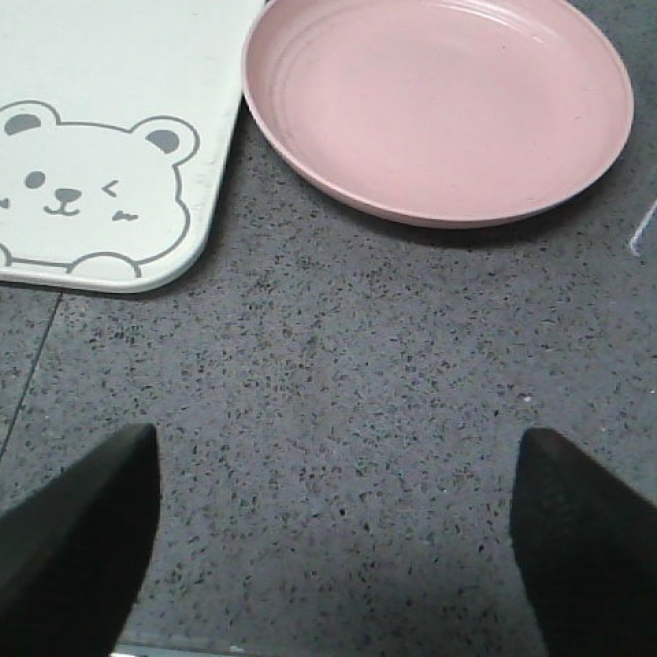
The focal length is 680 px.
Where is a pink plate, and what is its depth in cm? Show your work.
Pixel: (431, 112)
Endpoints: (252, 113), (631, 113)
Apparent size = 631 - 252 = 379 px
Real size ≈ 18.6 cm
Depth = focal length × real size / apparent size = 680 × 18.6 / 379 = 33.4 cm
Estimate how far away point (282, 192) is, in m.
0.332
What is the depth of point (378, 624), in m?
0.234
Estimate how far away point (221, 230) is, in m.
0.317
